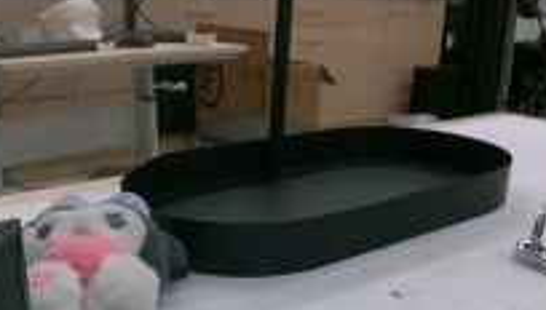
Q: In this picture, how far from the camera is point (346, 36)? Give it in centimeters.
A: 324.8
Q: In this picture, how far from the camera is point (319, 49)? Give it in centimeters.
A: 316.7
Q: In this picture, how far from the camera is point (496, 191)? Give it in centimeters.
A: 39.9
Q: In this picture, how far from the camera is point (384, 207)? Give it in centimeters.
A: 32.9
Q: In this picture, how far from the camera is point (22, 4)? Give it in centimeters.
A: 217.8
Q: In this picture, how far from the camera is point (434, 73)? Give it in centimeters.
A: 330.6
